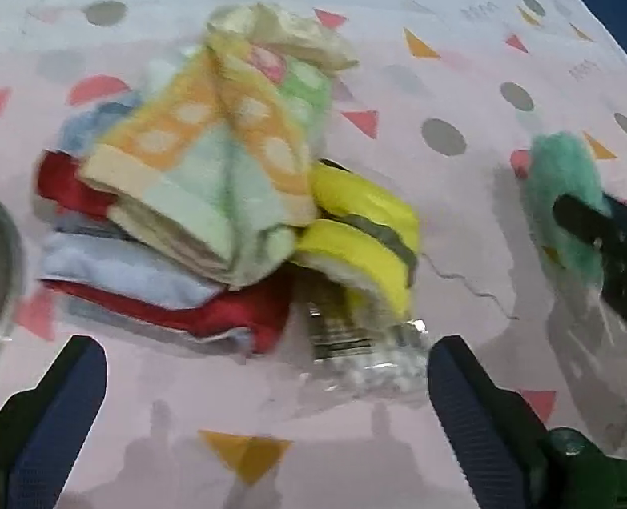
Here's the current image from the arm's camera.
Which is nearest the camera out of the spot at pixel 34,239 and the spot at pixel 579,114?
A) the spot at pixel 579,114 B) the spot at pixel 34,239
B)

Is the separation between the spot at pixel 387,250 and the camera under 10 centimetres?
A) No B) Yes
A)

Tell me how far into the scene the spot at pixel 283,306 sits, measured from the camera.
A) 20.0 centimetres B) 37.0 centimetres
A)

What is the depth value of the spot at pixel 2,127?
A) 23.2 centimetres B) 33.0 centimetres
A)

